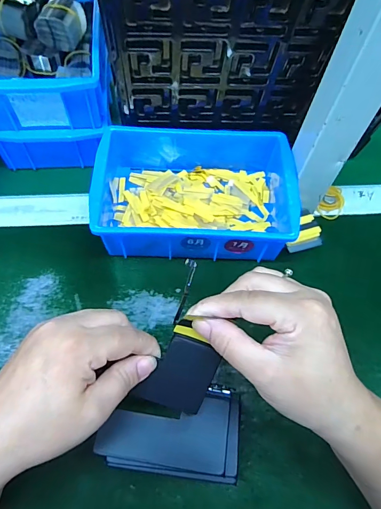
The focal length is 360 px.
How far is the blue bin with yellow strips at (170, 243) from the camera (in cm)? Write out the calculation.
Endpoints: (89, 191), (299, 199)
True size ≈ 23.0 cm
Apparent size = √((299 - 89)² + (199 - 191)²) = 210 px
Depth = focal length × true size / apparent size = 360 × 23.0 / 210 = 39.4 cm
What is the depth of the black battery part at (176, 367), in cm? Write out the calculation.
Endpoints: (190, 320), (138, 398)
True size ≈ 6.4 cm
Apparent size = √((190 - 138)² + (398 - 320)²) = 94 px
Depth = focal length × true size / apparent size = 360 × 6.4 / 94 = 24.5 cm
